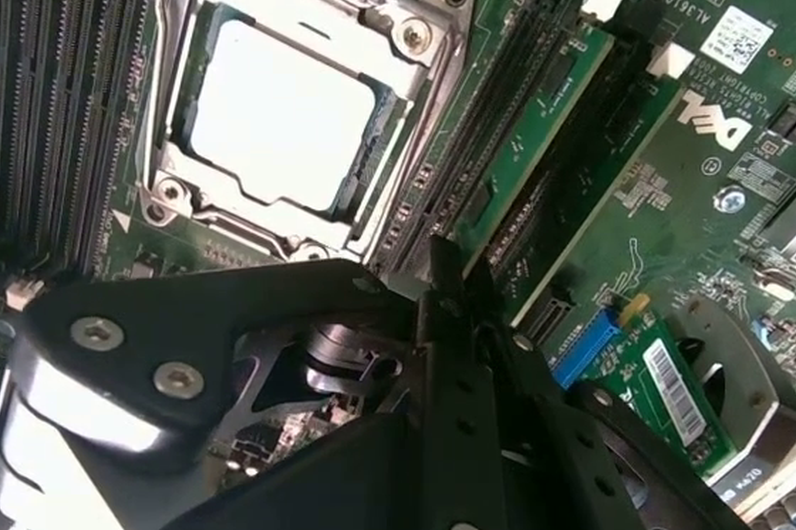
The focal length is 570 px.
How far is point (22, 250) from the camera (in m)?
0.18
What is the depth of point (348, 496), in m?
0.07
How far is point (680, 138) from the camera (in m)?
0.15
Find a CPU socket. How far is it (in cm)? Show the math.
Position in the image: (310, 77)
Edge pixels: (152, 99), (440, 119)
Size in the image = sqrt((440 - 152)^2 + (119 - 99)^2) = 289 px
True size ≈ 8.0 cm
Distance from the camera = focal length * true size / size in the image = 570 * 8.0 / 289 = 15.8 cm
